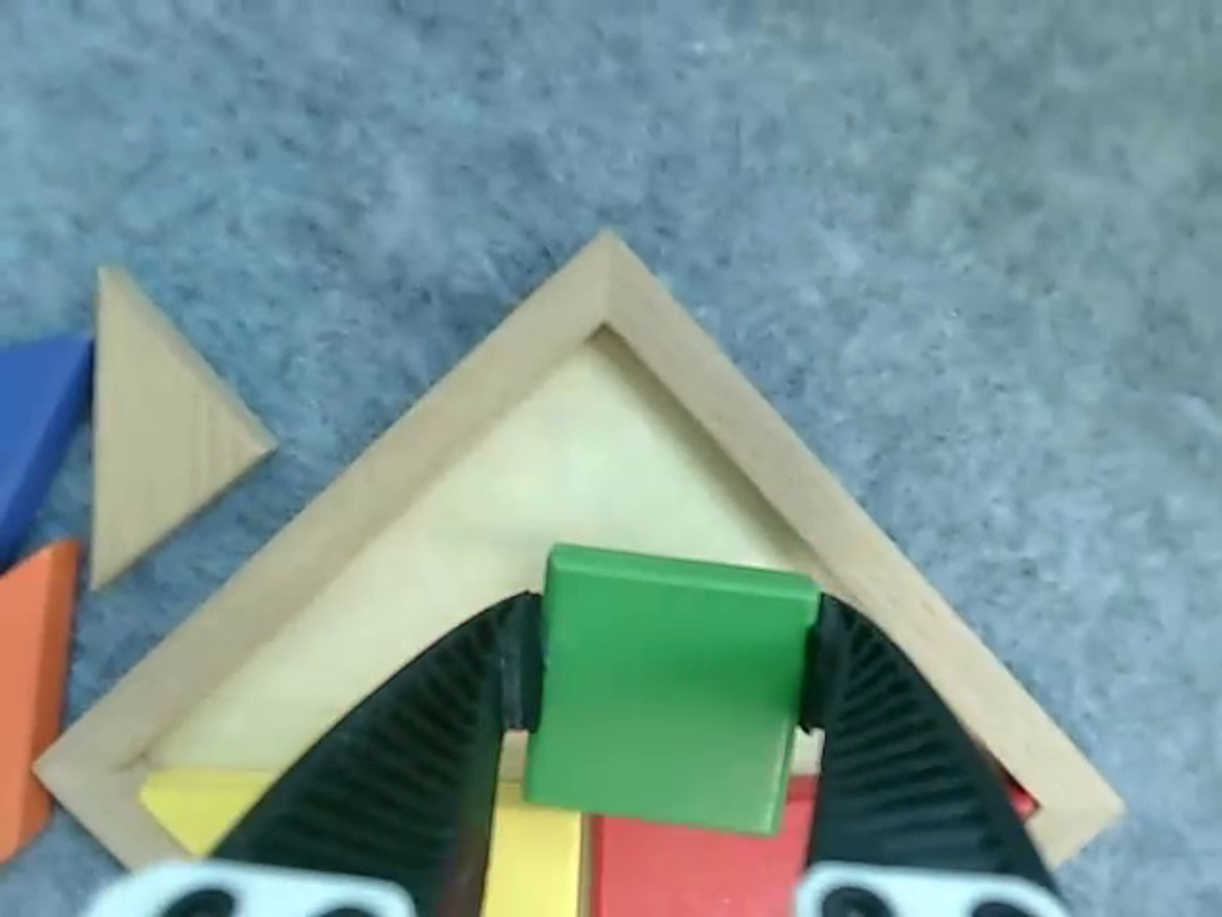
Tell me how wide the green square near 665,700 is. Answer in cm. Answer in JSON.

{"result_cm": 3.5}

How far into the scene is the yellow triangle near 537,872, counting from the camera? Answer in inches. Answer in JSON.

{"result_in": 5.2}

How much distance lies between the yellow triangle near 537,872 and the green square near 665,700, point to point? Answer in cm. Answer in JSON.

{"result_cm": 3.9}

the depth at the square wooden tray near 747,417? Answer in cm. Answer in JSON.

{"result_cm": 13.1}

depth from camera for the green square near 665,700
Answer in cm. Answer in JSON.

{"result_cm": 11.7}

